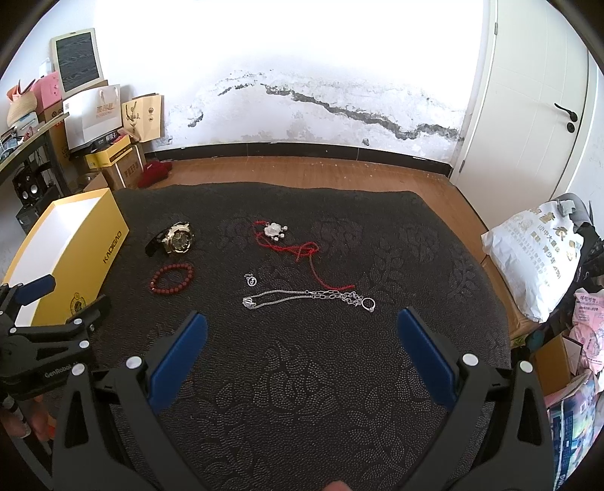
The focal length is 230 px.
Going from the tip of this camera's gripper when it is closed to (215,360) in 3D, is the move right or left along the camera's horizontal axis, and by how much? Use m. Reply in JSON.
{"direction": "left", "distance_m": 0.106}

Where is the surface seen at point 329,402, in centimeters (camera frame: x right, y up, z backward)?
(2.8, -17.0, -21.2)

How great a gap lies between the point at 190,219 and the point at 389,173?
1.470 meters

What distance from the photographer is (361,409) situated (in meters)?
0.206

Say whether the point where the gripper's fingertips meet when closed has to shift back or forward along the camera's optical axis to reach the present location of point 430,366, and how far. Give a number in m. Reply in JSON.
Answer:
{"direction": "back", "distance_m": 0.057}

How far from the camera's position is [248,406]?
0.668 feet

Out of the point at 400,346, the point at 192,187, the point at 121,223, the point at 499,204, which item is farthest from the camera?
the point at 499,204

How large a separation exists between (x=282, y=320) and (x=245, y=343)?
5.5 centimetres

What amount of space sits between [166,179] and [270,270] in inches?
57.33

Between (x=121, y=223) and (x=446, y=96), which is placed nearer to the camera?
(x=121, y=223)

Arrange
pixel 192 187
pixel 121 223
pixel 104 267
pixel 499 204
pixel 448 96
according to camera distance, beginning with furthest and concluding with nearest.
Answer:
1. pixel 448 96
2. pixel 499 204
3. pixel 192 187
4. pixel 121 223
5. pixel 104 267

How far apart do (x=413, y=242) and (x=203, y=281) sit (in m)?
0.361

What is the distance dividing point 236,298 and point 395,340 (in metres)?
0.218

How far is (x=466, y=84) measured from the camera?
1046mm

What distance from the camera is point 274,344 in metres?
0.259

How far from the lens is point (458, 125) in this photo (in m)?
1.305

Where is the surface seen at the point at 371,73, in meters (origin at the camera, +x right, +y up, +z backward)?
(0.436, 1.122, -1.130)

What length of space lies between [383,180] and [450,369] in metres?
1.533

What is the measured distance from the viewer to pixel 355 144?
1511mm

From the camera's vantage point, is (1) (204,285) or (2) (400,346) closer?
(2) (400,346)

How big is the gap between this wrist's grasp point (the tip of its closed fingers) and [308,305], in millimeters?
175

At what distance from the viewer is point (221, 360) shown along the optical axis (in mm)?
239

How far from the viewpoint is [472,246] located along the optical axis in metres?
1.071

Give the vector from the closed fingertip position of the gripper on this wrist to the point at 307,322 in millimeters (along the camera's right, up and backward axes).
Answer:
(4, -58, -153)

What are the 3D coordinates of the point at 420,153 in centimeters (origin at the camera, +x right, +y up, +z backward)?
(90.0, 72.8, -151.6)

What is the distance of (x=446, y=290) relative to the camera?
0.319m

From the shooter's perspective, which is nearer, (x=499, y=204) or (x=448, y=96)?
(x=499, y=204)
